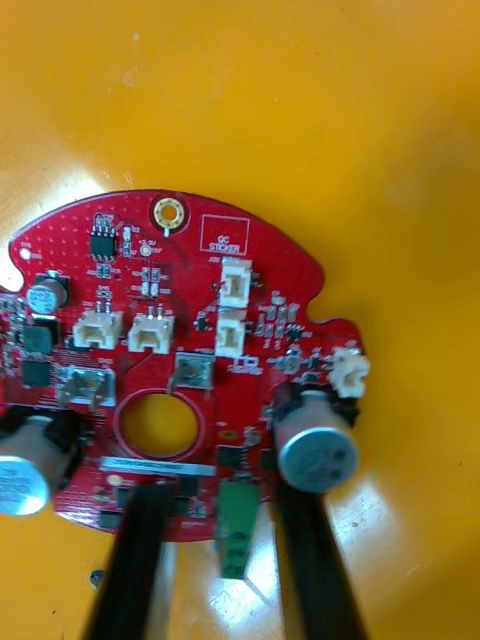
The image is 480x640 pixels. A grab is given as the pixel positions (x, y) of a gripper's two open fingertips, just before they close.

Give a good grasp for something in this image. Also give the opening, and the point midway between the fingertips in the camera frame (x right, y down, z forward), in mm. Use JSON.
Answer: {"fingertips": [[122, 259], [137, 390]], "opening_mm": 30, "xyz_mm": [-21, 4, 84]}

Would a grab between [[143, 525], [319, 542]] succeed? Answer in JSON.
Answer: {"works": true}

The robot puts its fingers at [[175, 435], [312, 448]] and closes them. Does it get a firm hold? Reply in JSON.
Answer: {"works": false, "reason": "misses"}

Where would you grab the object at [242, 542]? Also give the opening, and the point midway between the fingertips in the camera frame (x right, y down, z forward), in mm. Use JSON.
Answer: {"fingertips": [[173, 514], [297, 520]], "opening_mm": 31, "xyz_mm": [1, 52, 98]}

